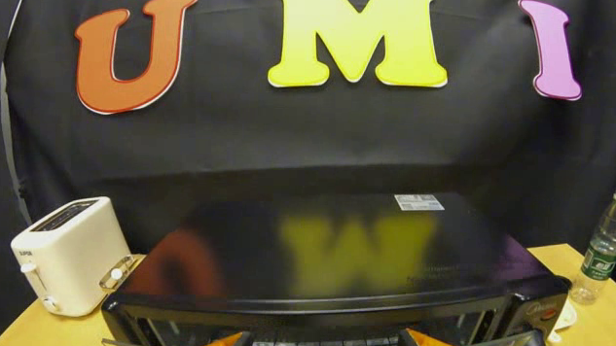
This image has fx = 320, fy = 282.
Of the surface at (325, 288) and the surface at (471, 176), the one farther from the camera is the surface at (471, 176).
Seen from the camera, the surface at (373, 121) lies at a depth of 527mm.
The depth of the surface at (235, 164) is 538mm.
